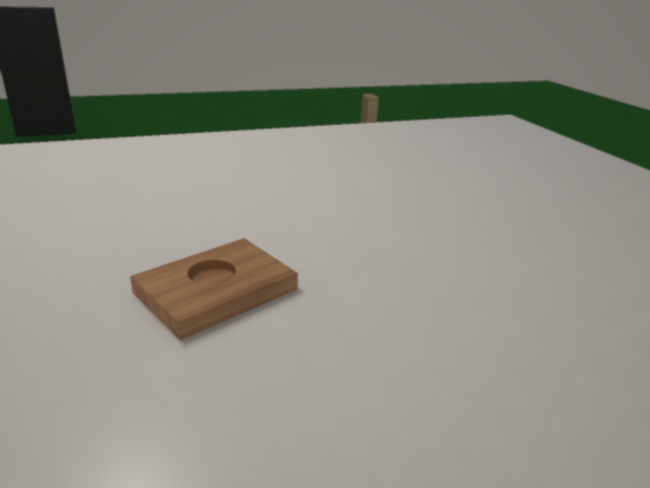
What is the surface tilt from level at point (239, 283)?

0°

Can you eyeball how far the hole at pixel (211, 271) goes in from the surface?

0.006 m

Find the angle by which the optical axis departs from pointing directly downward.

62°

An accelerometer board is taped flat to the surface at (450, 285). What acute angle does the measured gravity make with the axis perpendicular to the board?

0°

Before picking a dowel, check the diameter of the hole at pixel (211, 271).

0.028 m

